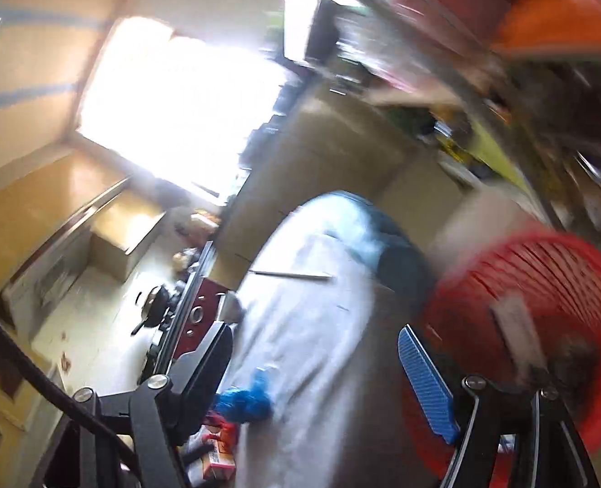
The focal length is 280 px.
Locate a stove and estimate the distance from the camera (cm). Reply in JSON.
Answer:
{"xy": [199, 307], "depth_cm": 131.1}

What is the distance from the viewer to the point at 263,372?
0.446 meters

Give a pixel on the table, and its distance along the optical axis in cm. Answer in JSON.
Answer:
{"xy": [330, 384], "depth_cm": 26.8}

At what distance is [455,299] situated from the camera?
0.283m

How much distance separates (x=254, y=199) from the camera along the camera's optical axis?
168.6 cm

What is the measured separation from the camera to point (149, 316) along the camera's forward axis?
4.520ft

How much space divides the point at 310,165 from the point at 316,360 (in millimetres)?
1399

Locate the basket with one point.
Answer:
(580, 293)

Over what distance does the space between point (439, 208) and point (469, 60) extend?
3.174 ft

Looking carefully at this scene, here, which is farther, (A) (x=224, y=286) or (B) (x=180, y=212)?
(B) (x=180, y=212)

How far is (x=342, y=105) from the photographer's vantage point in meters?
1.415

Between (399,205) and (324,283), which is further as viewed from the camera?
(399,205)

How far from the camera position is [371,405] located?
229mm

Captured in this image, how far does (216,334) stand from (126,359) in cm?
172.7

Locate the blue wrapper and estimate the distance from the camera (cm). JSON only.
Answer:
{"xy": [243, 403], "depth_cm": 38.4}

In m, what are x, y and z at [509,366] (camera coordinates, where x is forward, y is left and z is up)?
(0.213, -0.220, -0.129)

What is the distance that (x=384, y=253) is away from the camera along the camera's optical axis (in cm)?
32.5

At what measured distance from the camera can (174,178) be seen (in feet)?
7.161

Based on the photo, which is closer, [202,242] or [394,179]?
[394,179]

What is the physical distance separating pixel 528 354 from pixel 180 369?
12.19 inches

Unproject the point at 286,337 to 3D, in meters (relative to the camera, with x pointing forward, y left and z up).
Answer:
(0.436, 0.023, -0.152)
